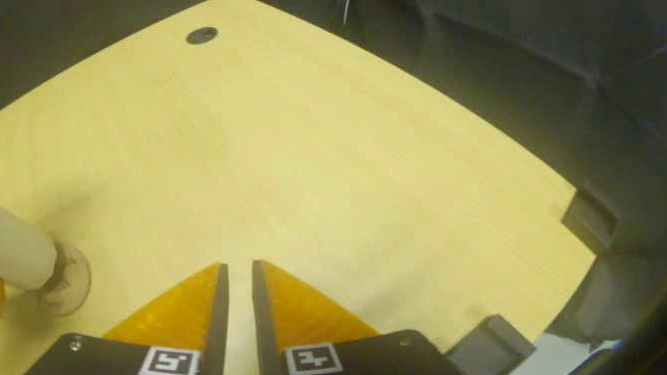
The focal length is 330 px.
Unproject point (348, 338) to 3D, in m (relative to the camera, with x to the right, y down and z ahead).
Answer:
(0.008, 0.054, 0.093)

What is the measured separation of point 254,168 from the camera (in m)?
0.292

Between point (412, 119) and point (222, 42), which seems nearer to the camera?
point (412, 119)

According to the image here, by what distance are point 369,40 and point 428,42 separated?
0.182 m

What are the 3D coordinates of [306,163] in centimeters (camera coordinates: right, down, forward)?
(-2.5, -2.4, 29.5)

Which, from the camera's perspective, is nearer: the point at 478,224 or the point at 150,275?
the point at 150,275

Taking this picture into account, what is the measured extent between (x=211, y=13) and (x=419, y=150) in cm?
49.2

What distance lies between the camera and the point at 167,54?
0.416 m

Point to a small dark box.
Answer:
(484, 341)

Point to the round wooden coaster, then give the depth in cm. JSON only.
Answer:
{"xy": [72, 283], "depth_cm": 20.8}

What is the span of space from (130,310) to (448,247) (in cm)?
25.9

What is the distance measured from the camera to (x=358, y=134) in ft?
1.026

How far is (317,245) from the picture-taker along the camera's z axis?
9.93 inches

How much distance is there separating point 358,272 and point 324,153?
0.420 feet

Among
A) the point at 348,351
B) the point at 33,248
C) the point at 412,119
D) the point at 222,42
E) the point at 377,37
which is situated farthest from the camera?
the point at 377,37

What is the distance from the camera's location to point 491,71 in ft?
1.453

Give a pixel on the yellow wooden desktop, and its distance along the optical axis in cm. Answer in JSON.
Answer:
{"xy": [298, 160], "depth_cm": 29.6}

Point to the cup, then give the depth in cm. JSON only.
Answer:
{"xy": [2, 246], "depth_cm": 13.2}

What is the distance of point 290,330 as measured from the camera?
0.312 feet

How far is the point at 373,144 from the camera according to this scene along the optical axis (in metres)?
0.306

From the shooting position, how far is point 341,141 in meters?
0.308
